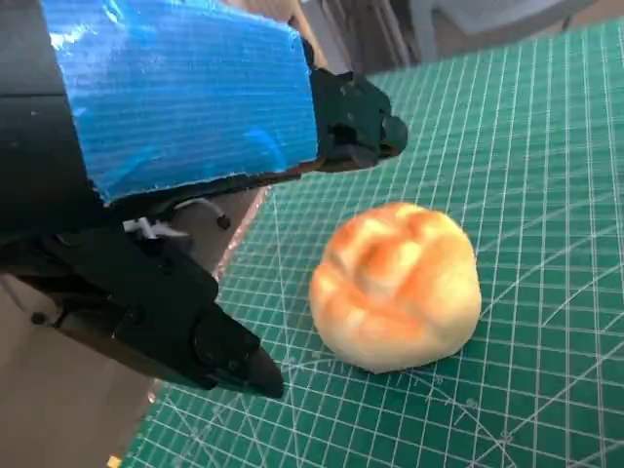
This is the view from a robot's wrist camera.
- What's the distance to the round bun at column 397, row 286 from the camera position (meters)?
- 0.149 meters
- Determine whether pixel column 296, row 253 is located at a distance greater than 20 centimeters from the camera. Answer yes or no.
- Yes
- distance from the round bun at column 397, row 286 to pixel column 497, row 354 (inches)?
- 2.1 inches
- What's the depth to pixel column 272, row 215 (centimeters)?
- 28.2 centimeters
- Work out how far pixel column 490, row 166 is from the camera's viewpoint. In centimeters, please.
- 21.8 centimeters
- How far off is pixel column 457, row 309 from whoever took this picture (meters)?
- 0.145 meters
